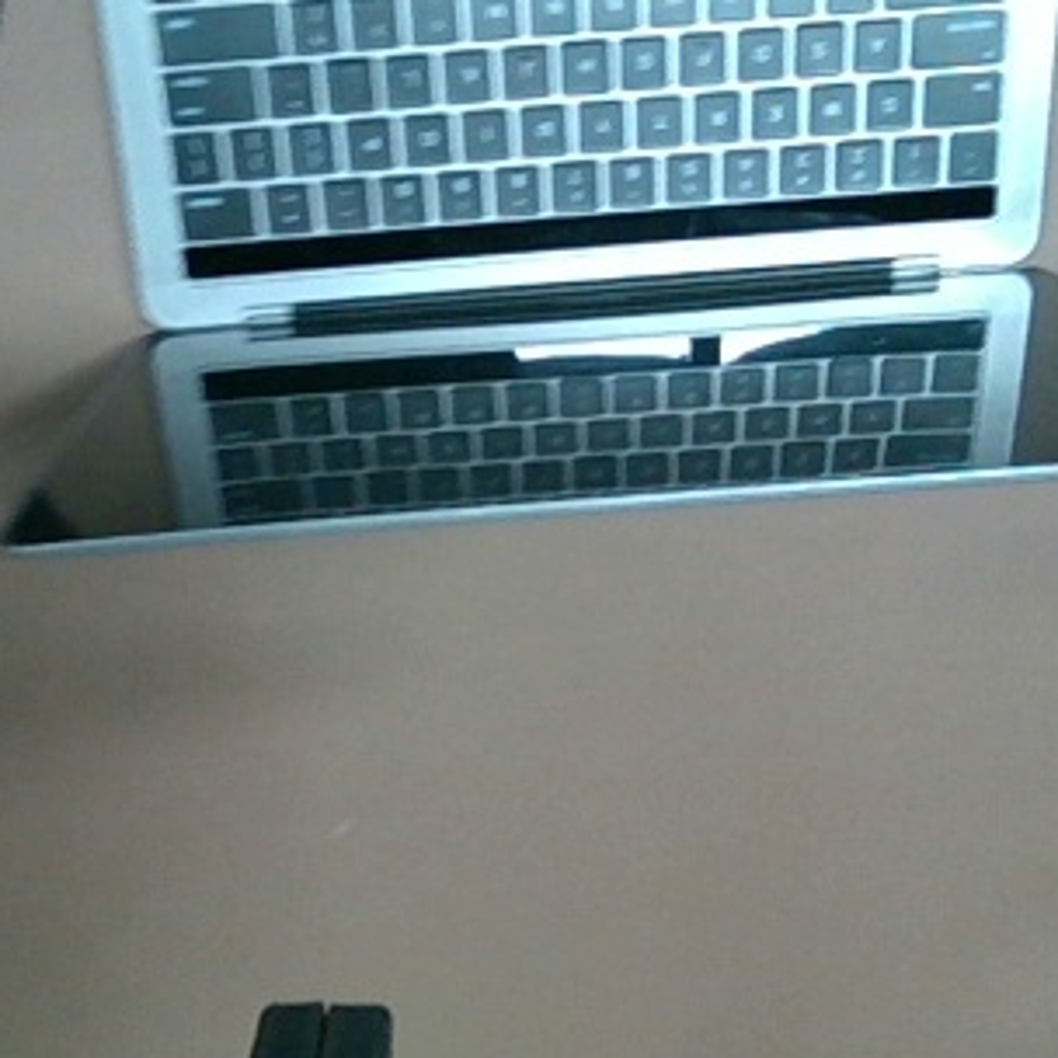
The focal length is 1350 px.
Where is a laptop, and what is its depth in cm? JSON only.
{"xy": [582, 74], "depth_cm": 42.9}
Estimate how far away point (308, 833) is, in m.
0.532
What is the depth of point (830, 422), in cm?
31.5
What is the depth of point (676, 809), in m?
0.532
